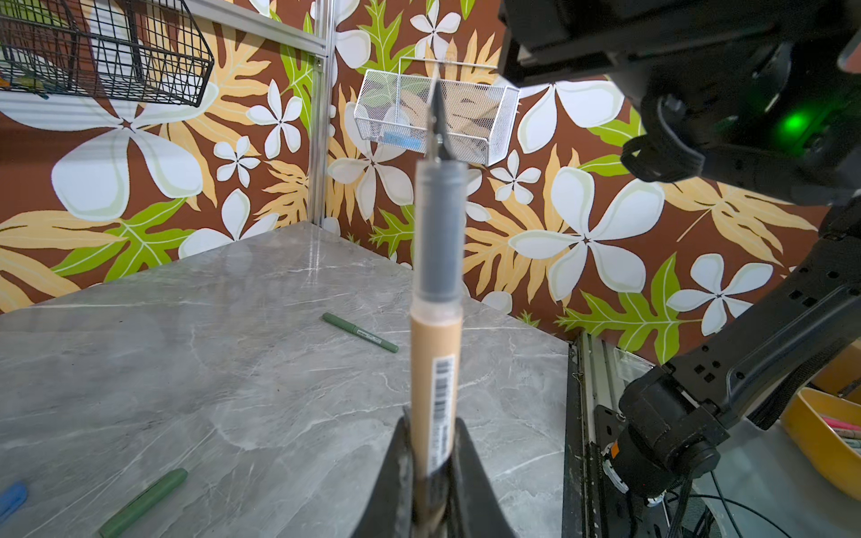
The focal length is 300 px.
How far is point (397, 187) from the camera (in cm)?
73.1
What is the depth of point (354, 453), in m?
0.34
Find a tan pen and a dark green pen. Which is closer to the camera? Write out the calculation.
Tan pen: at (441, 172), depth ≈ 5.3 cm
Dark green pen: at (330, 318), depth ≈ 50.7 cm
Comparison: 5.3 < 50.7
Closer to the camera: tan pen
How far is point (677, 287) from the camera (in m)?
0.55
